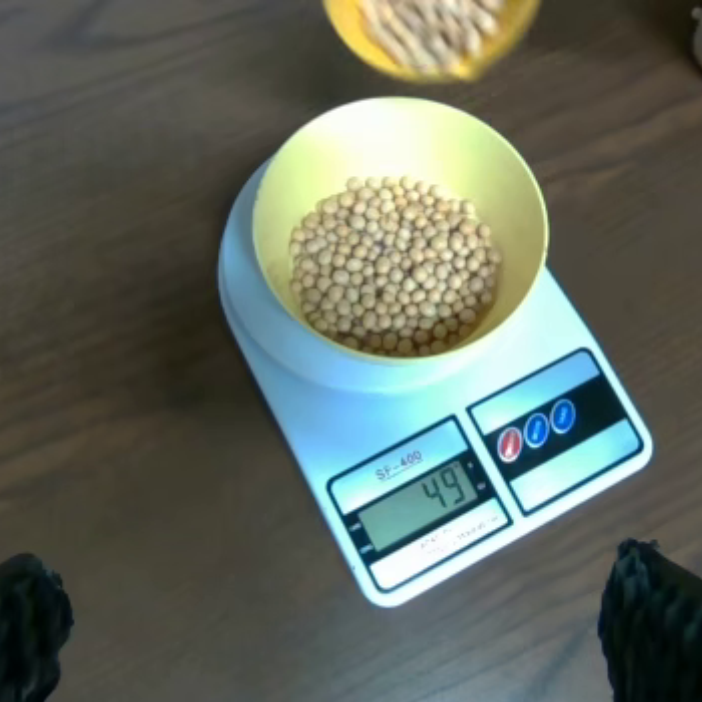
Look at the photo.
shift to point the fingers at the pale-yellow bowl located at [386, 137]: right by 0.023 m, up by 0.034 m
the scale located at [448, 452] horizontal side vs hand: right
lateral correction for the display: right
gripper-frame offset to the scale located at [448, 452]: right by 0.051 m, down by 0.095 m, forward by 0.178 m
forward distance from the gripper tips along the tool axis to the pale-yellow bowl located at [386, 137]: 0.237 m
